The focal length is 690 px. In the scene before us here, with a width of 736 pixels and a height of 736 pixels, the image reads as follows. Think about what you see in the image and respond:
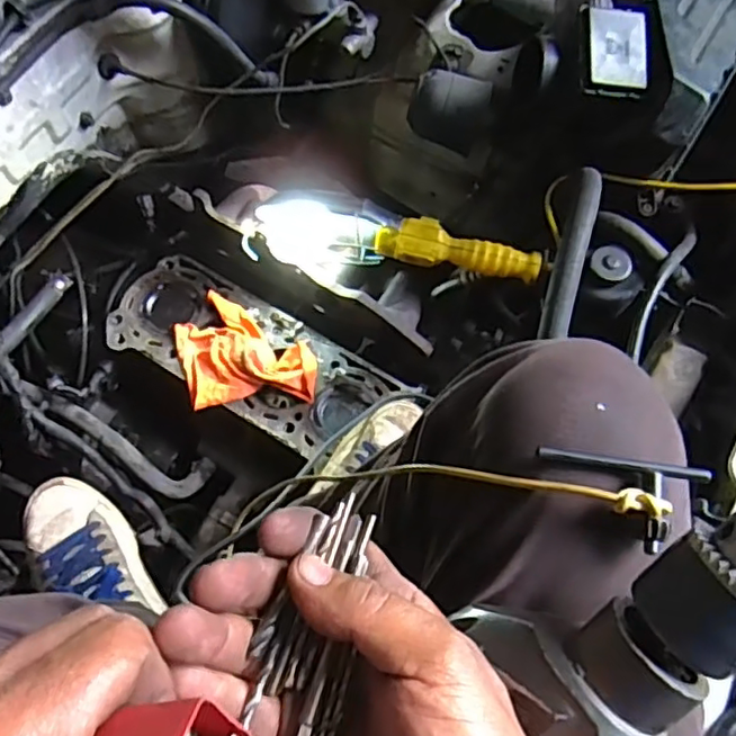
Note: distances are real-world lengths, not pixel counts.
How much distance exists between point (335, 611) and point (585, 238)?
43.3 cm

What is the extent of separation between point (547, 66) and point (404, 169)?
0.352 metres

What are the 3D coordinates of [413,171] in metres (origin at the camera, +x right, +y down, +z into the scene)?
(0.063, -0.272, 0.950)

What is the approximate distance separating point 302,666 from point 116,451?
0.616 metres

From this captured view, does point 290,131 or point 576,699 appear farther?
point 290,131

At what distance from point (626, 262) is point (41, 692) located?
0.631 meters

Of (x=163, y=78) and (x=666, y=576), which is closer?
(x=666, y=576)

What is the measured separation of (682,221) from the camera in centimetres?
78.5

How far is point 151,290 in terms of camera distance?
859 millimetres

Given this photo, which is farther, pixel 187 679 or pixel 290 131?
pixel 290 131

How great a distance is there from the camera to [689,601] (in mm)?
235

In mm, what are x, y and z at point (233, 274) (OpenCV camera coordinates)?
(-181, -127, 924)

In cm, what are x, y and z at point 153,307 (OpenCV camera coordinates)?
(-26.6, -7.5, 85.2)

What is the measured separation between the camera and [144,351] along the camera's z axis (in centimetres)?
81.7

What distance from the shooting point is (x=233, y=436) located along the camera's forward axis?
0.851 m

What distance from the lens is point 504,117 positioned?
2.527 feet

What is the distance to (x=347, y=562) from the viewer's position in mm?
265

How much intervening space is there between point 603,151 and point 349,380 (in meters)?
0.365

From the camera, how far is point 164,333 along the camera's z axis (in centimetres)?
83.6

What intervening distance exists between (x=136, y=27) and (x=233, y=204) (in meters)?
0.214

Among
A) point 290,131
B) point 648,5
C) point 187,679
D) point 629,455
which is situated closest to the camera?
point 187,679

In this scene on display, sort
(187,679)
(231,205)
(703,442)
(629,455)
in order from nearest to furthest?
(187,679), (629,455), (703,442), (231,205)

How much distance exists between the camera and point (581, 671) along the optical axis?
24.6 centimetres
